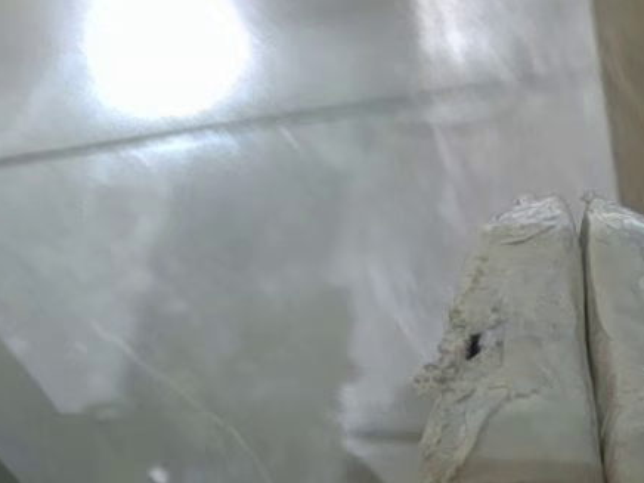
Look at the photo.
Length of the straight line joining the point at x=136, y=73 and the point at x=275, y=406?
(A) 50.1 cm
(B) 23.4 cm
B
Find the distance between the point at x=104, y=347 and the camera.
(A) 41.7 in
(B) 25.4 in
B
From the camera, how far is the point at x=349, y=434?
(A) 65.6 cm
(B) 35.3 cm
A
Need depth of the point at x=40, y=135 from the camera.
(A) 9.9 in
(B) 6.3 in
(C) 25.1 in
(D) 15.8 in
C
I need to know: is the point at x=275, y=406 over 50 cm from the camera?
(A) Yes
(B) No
A
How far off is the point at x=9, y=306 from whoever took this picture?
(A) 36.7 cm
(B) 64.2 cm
B
